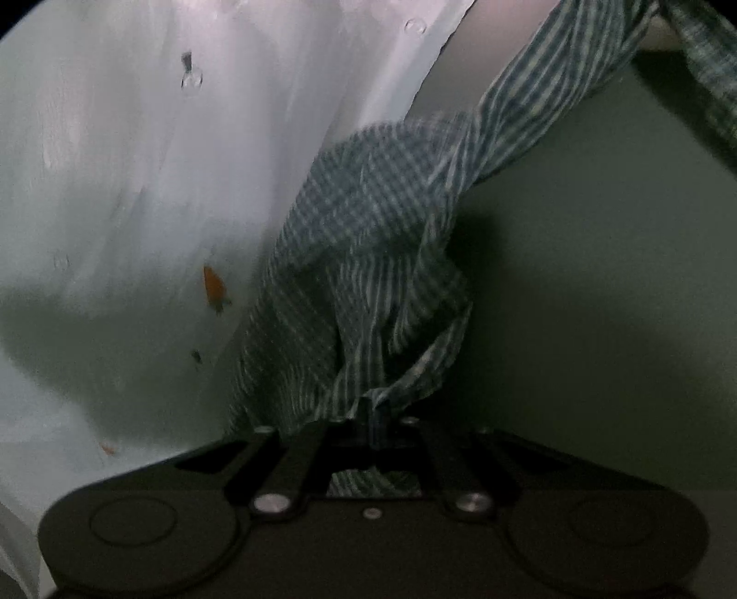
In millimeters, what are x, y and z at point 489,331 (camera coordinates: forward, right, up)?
(222, 76, -7)

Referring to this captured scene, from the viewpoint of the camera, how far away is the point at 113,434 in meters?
0.440

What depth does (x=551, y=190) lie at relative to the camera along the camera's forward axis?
0.194 meters

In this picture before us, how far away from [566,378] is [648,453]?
0.065m

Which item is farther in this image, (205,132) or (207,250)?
(207,250)

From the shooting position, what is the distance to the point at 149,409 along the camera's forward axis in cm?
45.5

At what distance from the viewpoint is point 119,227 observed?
1.057 ft

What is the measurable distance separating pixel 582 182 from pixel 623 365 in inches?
4.51

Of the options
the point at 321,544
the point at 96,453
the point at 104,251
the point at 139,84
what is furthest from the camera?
the point at 96,453

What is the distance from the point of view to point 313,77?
33.1 centimetres

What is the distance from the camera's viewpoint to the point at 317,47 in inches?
12.15

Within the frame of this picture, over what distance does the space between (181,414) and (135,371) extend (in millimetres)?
113

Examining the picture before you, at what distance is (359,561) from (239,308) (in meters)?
0.458

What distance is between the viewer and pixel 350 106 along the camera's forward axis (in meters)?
0.374

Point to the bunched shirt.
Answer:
(369,258)

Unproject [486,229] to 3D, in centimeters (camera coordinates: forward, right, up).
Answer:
(24.0, 8.2, 6.8)

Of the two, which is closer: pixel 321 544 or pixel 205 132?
pixel 321 544

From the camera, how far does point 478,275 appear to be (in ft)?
0.785
